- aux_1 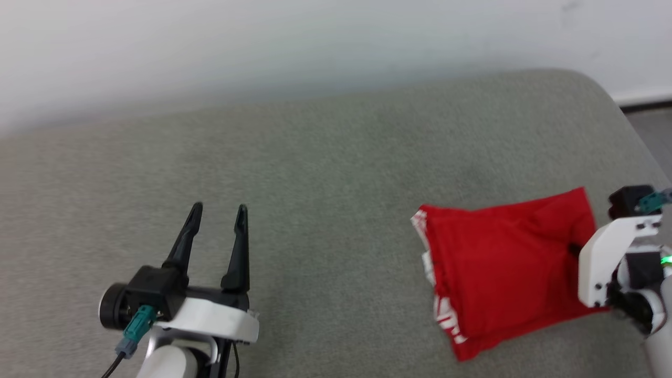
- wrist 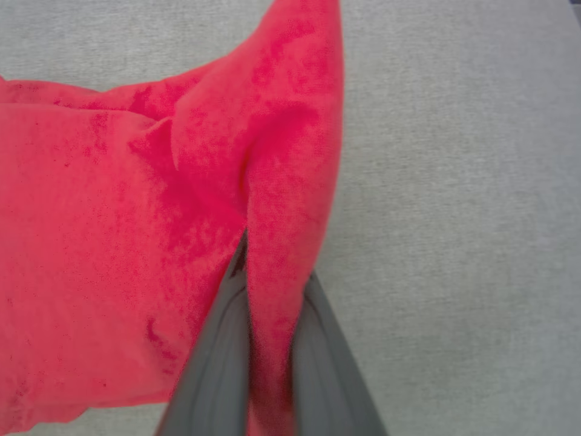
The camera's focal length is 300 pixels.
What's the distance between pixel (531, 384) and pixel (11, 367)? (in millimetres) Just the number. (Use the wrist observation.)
280
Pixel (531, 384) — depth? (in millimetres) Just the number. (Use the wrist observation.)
172
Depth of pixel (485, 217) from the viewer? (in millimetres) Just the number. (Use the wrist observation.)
178
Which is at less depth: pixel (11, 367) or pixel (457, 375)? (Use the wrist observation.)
pixel (11, 367)
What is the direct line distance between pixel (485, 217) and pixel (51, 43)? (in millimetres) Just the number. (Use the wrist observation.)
290
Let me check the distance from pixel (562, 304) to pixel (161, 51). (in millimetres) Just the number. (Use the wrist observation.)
283
